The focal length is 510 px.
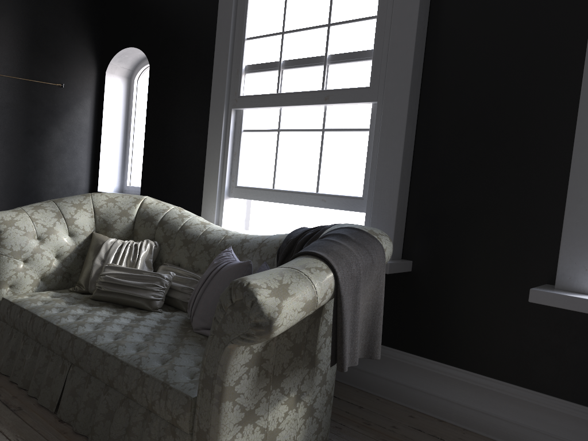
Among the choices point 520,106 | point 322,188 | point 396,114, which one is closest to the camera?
point 520,106

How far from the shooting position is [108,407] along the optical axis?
2387mm

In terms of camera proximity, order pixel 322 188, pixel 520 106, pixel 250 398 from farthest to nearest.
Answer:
pixel 322 188, pixel 520 106, pixel 250 398

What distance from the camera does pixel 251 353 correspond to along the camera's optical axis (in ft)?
6.40

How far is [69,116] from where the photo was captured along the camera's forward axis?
543 cm

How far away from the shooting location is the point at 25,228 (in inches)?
136

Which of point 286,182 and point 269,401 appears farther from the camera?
point 286,182

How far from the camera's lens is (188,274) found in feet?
11.0

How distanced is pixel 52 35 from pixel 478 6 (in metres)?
4.24

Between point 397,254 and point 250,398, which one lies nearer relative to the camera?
point 250,398

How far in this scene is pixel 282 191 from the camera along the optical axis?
386 centimetres

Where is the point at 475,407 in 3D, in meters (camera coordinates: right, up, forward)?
(1.05, -1.02, 2.93)

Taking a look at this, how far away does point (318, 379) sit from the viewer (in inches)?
92.6

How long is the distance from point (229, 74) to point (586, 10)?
2548mm

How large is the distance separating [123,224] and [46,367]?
1272mm

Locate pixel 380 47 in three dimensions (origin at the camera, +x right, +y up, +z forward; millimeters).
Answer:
(556, 1171, 3251)

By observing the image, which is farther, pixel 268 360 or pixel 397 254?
pixel 397 254

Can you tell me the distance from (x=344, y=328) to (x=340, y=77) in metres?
2.08

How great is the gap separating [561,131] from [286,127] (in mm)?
1898

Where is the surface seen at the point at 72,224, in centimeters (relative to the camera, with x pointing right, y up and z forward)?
(-160, 4, 367)

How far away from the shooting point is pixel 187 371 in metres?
2.23

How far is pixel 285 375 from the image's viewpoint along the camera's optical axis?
2136mm

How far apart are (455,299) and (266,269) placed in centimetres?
115
